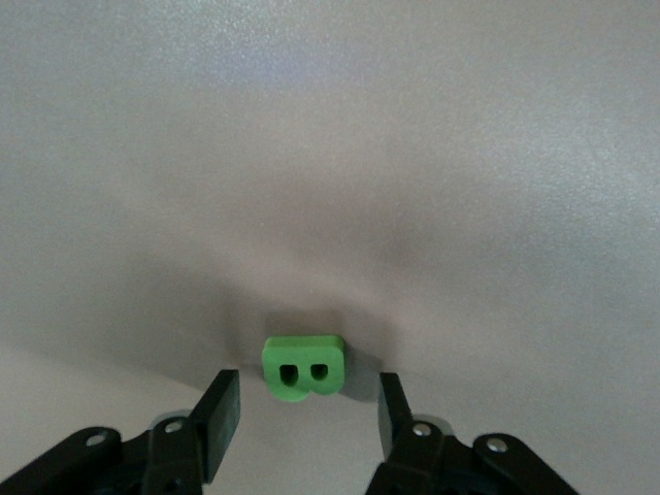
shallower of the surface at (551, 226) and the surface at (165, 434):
The surface at (165, 434).
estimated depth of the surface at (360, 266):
5.7 inches.
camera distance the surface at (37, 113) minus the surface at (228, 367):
-1.1 inches.
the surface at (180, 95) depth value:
5.1 inches.
